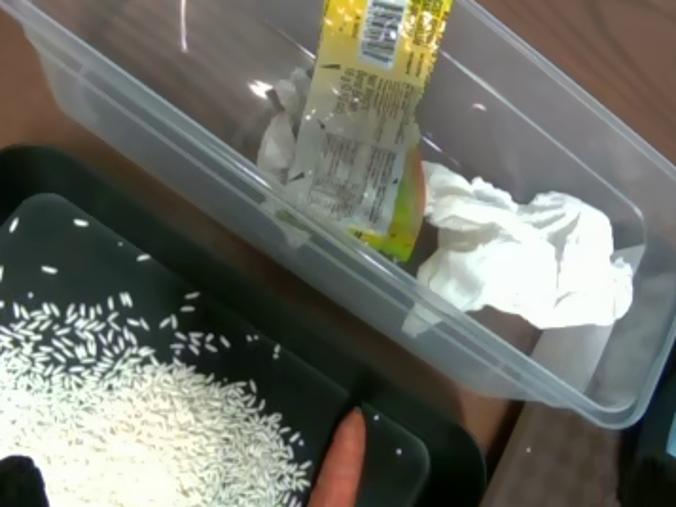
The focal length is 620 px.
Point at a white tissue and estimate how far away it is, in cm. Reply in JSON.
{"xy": [521, 260], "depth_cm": 30.6}
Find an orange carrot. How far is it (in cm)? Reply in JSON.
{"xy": [332, 498], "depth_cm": 29.2}
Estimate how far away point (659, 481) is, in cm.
8.3
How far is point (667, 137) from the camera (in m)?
0.430
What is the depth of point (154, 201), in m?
0.311
